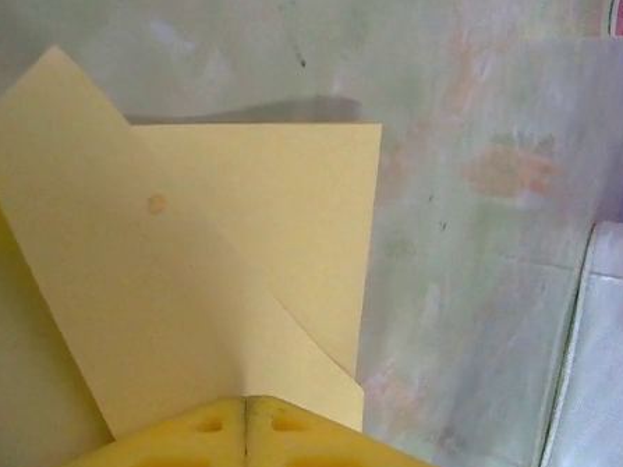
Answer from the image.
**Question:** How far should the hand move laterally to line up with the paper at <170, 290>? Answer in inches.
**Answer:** left 0.4 in

